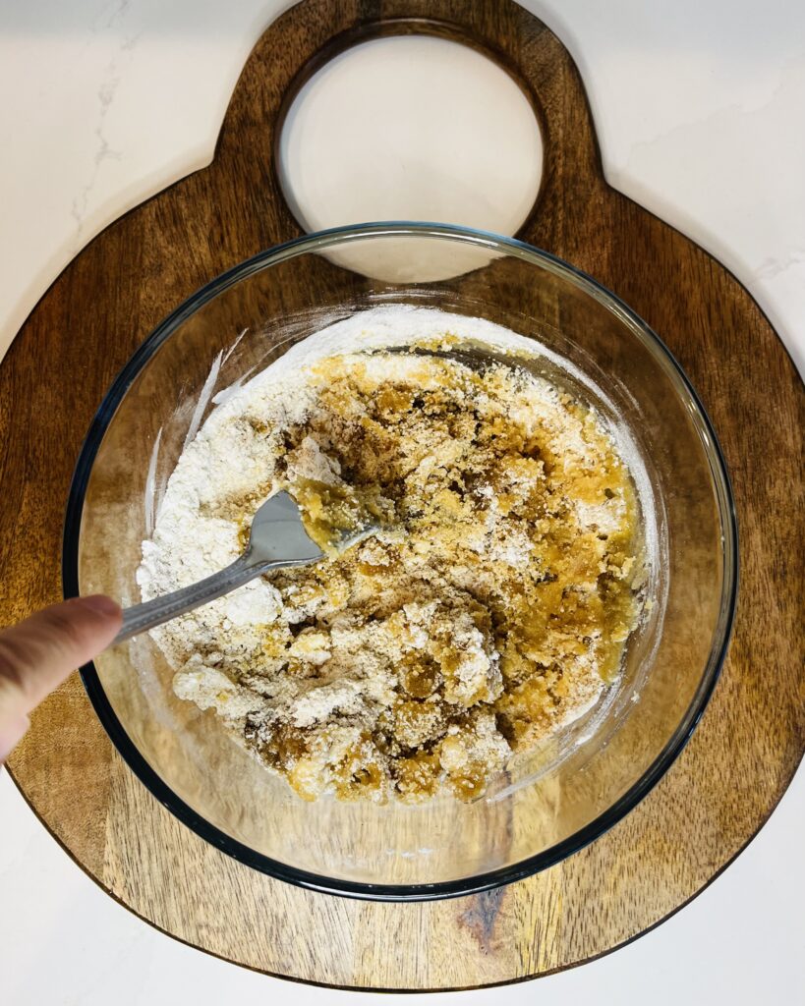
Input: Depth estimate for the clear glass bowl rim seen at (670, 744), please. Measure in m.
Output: approximately 0.415m
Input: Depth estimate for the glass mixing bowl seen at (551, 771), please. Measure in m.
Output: approximately 0.436m
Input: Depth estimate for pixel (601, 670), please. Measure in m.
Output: approximately 0.435m
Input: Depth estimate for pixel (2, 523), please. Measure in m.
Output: approximately 0.437m
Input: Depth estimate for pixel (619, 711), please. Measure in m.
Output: approximately 0.436m
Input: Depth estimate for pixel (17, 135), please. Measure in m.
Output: approximately 0.479m
